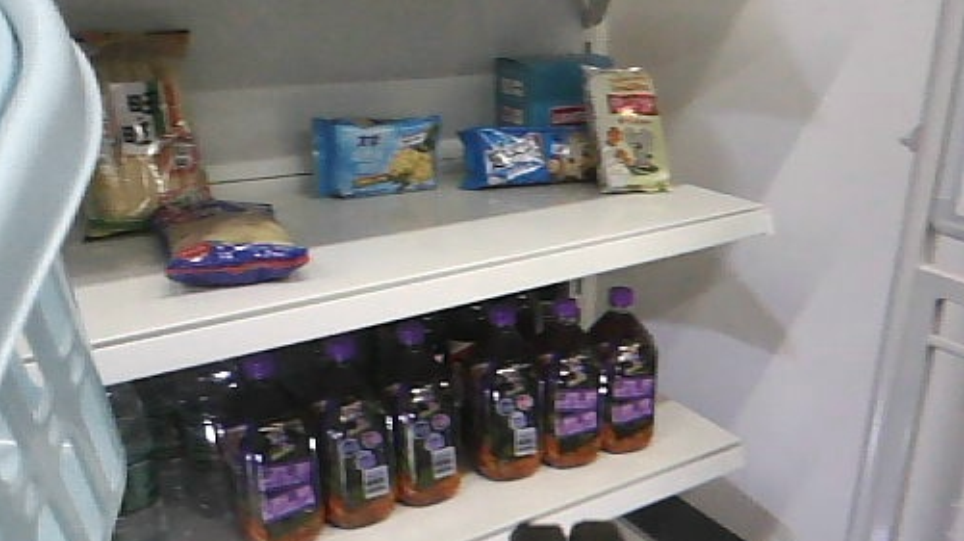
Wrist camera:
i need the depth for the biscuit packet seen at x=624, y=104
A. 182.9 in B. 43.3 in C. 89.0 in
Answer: B. 43.3 in
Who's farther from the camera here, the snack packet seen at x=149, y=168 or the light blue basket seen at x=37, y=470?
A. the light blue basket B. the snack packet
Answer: B. the snack packet
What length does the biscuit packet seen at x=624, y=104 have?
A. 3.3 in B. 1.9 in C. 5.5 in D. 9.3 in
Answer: C. 5.5 in
